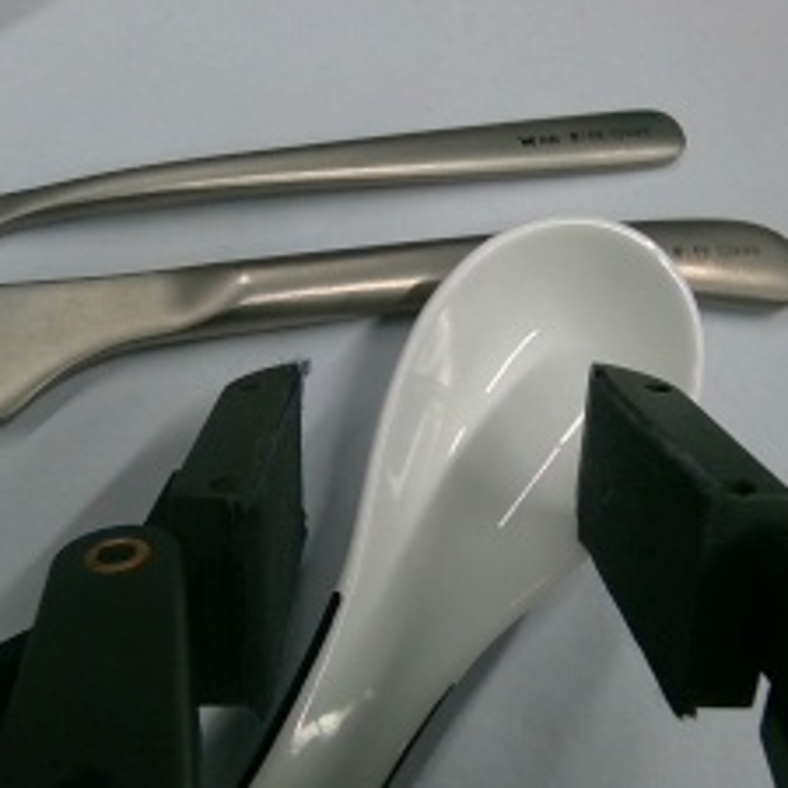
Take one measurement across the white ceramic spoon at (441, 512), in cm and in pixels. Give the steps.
True size: about 2.9 cm
Opposite edges: (369, 463), (551, 588)
Size in pixels = sqrt((551 - 369)^2 + (588 - 463)^2) = 221 px
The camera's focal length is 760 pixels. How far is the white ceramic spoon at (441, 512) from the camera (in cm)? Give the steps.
Distance = focal length * true size / size in pixels = 760 * 2.9 / 221 = 10.0 cm
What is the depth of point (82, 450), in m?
0.109
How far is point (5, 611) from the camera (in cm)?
9.8
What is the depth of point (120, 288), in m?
0.116
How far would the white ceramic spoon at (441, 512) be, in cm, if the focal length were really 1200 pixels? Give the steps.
Distance = focal length * true size / size in pixels = 1200 * 2.9 / 221 = 15.7 cm
